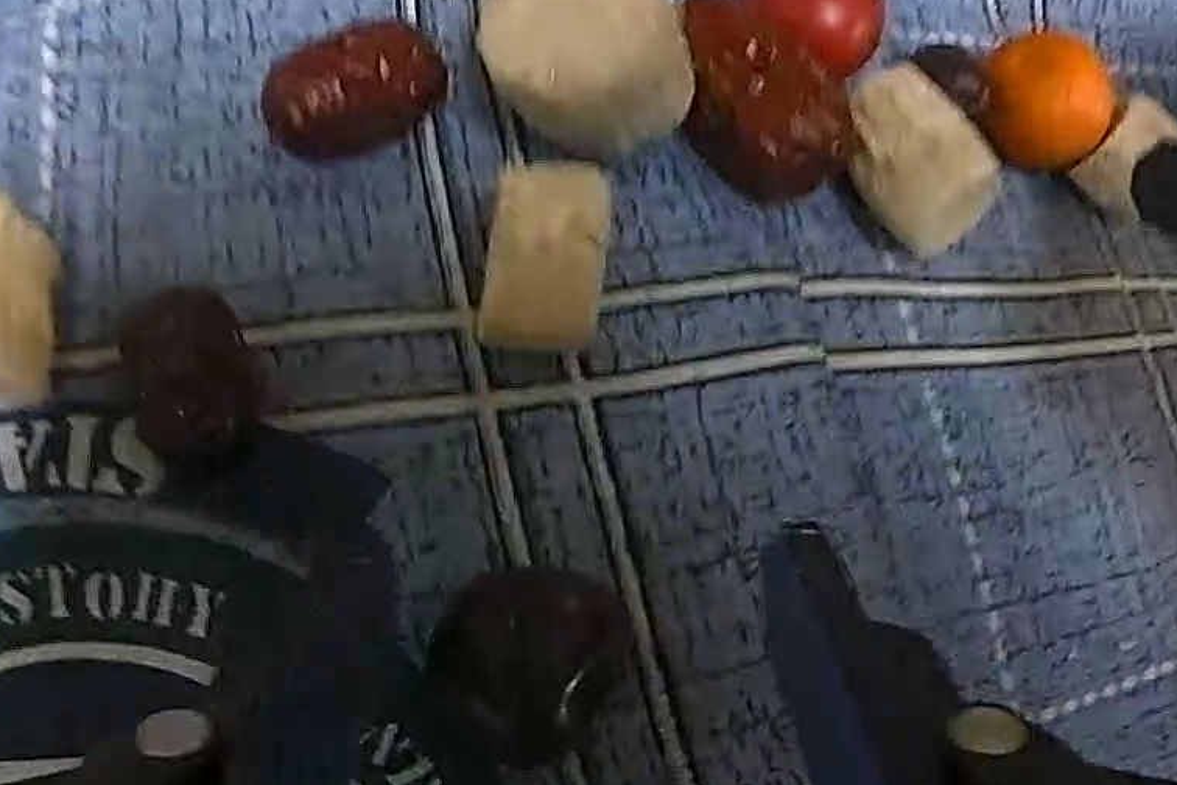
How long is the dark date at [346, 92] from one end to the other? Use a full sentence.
The maximum extent of the dark date at [346, 92] is roughly 3 cm.
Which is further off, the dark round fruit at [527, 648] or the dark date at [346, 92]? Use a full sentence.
Of the pair the dark round fruit at [527, 648] and the dark date at [346, 92], the one farther out is the dark date.
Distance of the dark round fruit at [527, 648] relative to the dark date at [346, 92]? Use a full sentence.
The straight-line distance between the dark date at [346, 92] and the dark round fruit at [527, 648] is 9 cm.
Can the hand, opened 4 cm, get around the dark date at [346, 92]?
yes
